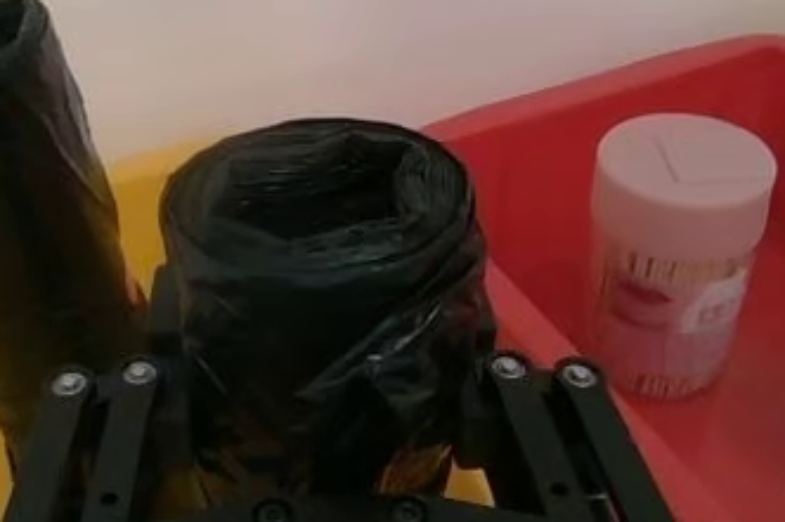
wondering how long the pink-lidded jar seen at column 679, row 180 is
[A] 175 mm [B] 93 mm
B
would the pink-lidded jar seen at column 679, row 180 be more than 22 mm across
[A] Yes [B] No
A
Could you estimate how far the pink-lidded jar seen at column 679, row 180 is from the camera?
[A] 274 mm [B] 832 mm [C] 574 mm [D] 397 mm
A
